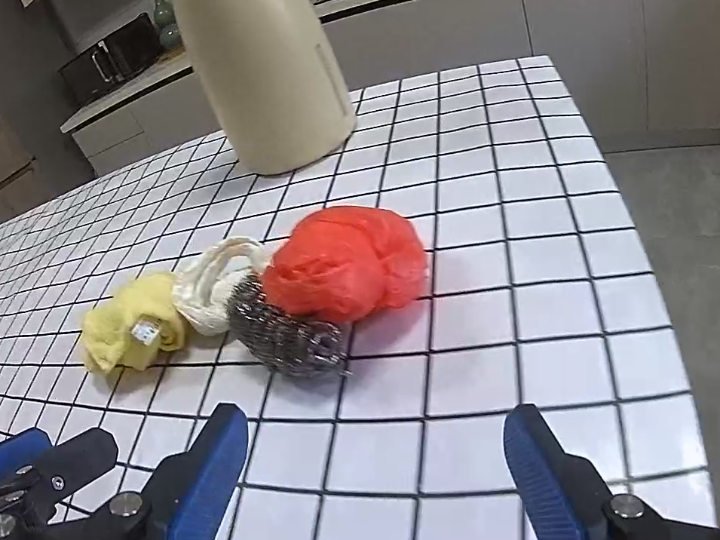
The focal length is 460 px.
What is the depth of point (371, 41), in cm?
144.1
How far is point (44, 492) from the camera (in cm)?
11.3
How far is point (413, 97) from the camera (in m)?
0.458
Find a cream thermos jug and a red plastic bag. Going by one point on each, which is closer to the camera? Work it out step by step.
Cream thermos jug: pixel (253, 34), depth: about 33.1 cm
Red plastic bag: pixel (350, 262), depth: about 21.2 cm
Comparison: 21.2 < 33.1
Answer: red plastic bag
